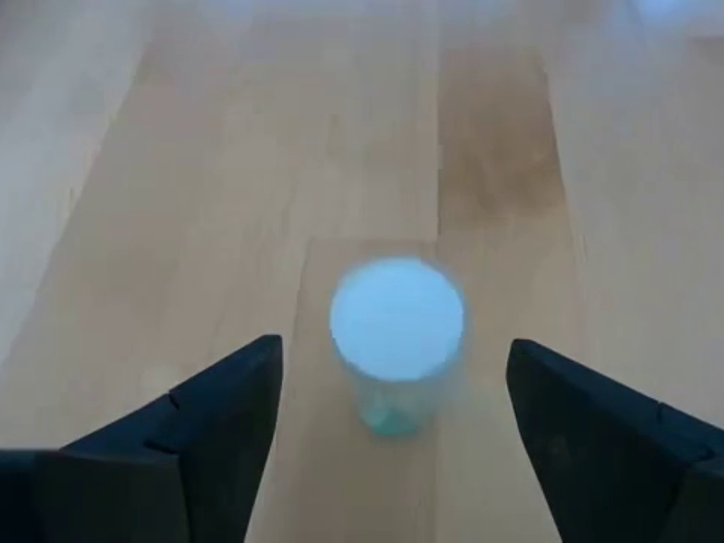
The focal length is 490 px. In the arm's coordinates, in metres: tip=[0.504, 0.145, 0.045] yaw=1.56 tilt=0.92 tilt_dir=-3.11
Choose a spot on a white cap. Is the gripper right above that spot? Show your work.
White cap: at (397, 322)
Going straight down, the gripper lands at: (397, 360)
Gap right in the picture ~ -0.001 m
Gap up in the picture ~ 0.001 m
Picture right, in the arm's axes = (cos(yaw), sin(yaw)) = (cos(1.56), sin(1.56)) = (0.011, 1.000)
Picture up, in the arm's axes = (-sin(yaw), cos(yaw)) = (-1.000, 0.011)
Move = gap right * picture right + gap up * picture up = -0.001 * (0.011, 1.000) + 0.001 * (-1.000, 0.011) = (-0.001, -0.001) m
Goal = tip + move = (0.504, 0.145) + (-0.001, -0.001) = (0.503, 0.144) m
Length of the move = sqrt((-0.001)**2 + (-0.001)**2) = 0.001 m
Lined up (within 0.02 m)? 0.001 < 0.02, so yes
